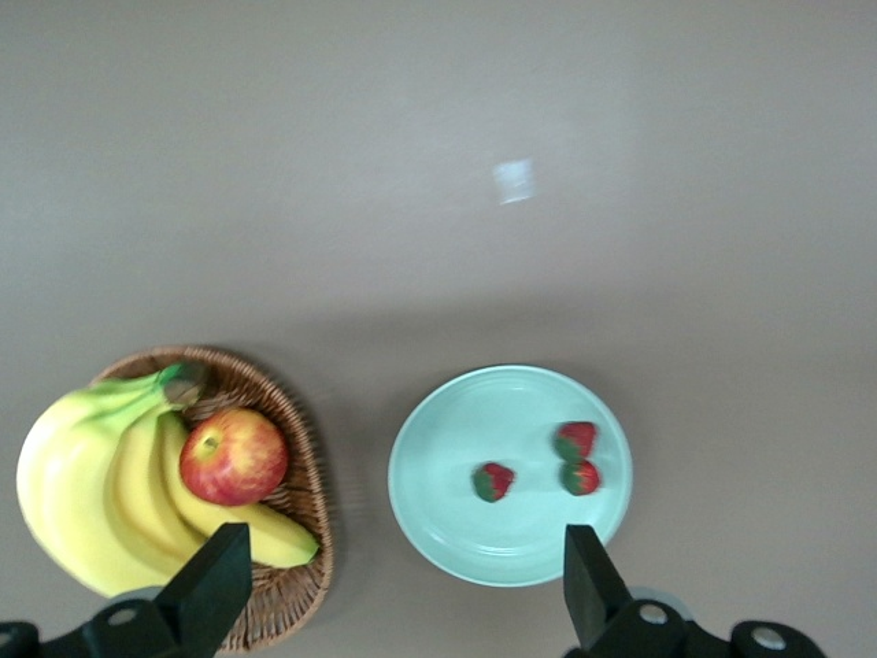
Input: Say right or left: which way should the wicker basket near column 288, row 596 move to be centred horizontally in this photo? Format: JSON
Output: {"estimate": "right"}
Input: Is the strawberry near column 491, row 479 wider than 0.01 m in width? Format: JSON
Output: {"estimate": true}
Input: Which way across the photo must the strawberry near column 491, row 479 be dragged so that it reaches the wicker basket near column 288, row 596? Answer right or left. Format: JSON
Output: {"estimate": "left"}
Input: Horizontally in the photo, is the path from the mint-green plate near column 500, row 414 to the wicker basket near column 288, row 596 to the right or to the left? Format: JSON
Output: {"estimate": "left"}
Input: in the photo, does the wicker basket near column 288, row 596 have to go down or up to get to the mint-green plate near column 500, row 414? Format: JSON
Output: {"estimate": "up"}
